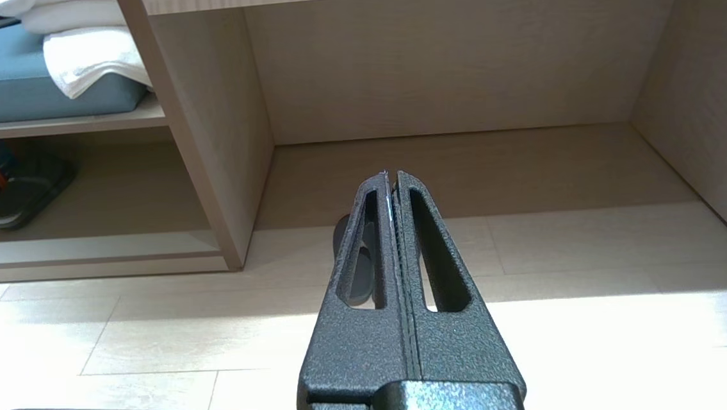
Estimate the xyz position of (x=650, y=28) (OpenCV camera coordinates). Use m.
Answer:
(0.788, -0.484, 1.144)

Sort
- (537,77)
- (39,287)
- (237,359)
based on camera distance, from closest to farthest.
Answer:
(237,359), (39,287), (537,77)

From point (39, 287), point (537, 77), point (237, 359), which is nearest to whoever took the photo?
point (237, 359)

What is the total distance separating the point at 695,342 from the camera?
0.81 metres

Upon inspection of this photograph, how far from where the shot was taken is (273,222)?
1.12 meters

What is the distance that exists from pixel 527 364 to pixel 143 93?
2.891 feet

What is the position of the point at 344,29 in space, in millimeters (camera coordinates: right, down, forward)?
(-51, -481, 1131)

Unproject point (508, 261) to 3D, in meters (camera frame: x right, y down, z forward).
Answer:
(0.339, 0.131, 0.975)

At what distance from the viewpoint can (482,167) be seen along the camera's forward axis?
1216 mm

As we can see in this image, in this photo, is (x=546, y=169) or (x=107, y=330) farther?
(x=546, y=169)

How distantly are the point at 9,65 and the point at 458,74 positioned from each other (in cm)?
104.8

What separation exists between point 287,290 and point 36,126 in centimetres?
58.5

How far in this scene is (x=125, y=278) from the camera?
1.02m

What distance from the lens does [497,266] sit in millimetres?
966

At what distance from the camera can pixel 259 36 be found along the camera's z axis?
1.14 metres

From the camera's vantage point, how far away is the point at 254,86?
1166 mm

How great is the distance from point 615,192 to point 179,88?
3.543 feet

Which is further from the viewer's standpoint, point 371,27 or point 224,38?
point 371,27

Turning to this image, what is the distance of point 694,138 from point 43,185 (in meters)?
1.73

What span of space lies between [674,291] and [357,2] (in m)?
1.00

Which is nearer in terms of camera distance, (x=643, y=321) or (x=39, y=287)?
(x=643, y=321)

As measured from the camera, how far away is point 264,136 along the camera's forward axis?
1.23 m

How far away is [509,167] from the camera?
120.7 centimetres
